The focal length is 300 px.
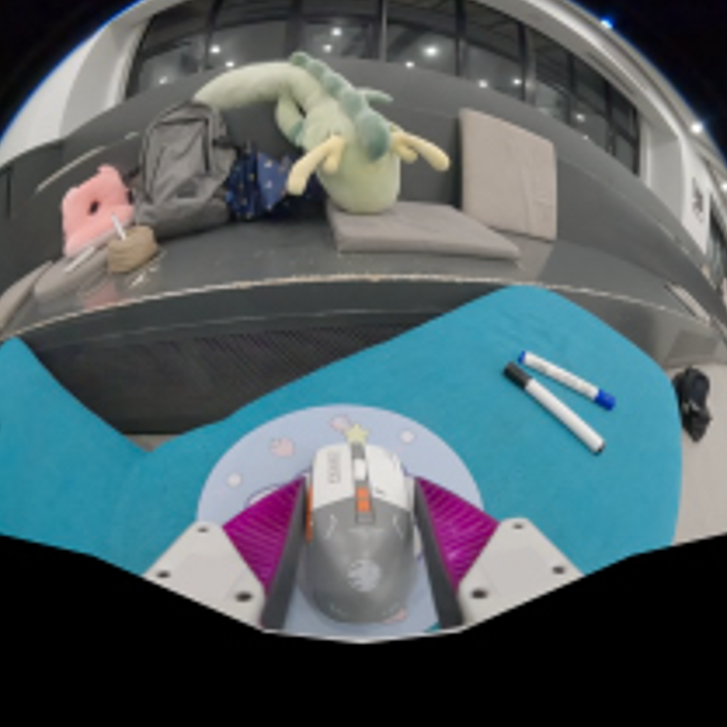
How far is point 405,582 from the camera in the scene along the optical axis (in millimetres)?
129

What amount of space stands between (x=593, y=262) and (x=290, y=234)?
1.105 metres

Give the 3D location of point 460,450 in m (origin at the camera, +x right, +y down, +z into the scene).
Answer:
(0.081, 0.072, 0.237)

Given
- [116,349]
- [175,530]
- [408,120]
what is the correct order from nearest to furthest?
1. [175,530]
2. [116,349]
3. [408,120]

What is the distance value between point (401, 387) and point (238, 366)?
359 millimetres

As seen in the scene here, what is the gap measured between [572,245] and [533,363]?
1181 millimetres

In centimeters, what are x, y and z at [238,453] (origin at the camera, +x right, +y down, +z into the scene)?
(-9.6, 6.9, 21.4)

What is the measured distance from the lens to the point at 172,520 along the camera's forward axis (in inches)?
6.49

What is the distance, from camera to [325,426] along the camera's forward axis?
0.801ft

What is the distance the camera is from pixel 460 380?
306 millimetres

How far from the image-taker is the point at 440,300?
54.1cm

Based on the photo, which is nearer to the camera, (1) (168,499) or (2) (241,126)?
(1) (168,499)

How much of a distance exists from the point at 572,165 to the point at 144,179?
5.379ft

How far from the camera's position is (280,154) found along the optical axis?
0.750 meters

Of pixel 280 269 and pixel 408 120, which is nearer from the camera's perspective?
pixel 280 269

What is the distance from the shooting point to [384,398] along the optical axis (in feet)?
0.924

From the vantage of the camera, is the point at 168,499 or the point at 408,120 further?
the point at 408,120

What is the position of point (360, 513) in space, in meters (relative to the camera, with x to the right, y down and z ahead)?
(-0.002, 0.077, 0.145)

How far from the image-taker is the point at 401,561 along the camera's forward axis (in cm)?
13.2

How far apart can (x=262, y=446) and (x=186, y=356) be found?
0.378 meters

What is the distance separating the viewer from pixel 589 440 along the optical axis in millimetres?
232

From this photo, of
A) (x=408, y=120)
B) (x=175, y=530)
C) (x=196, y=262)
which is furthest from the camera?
(x=408, y=120)

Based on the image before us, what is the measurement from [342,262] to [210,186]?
1.625 feet
